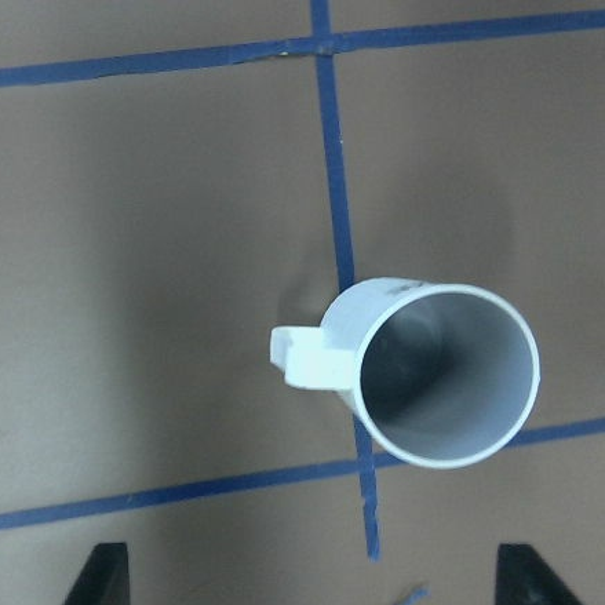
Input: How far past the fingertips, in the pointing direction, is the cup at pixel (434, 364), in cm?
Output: 21.6 cm
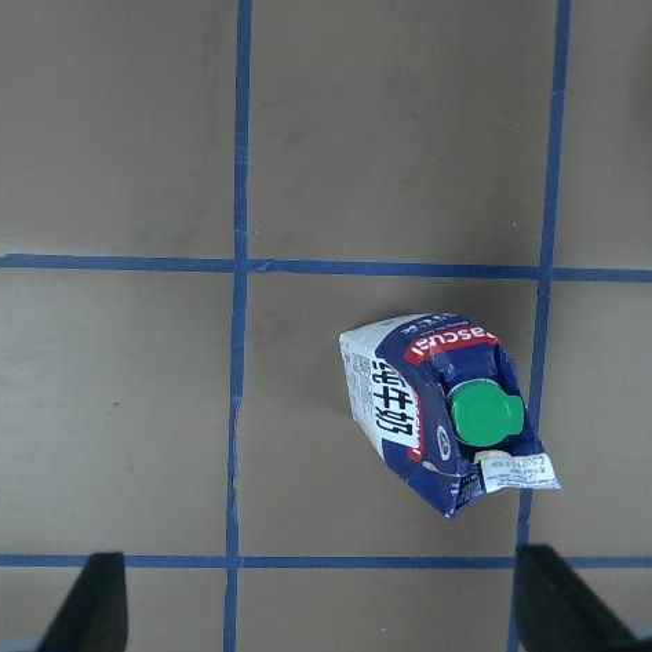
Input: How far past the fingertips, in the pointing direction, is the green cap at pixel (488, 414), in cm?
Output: 15.1 cm
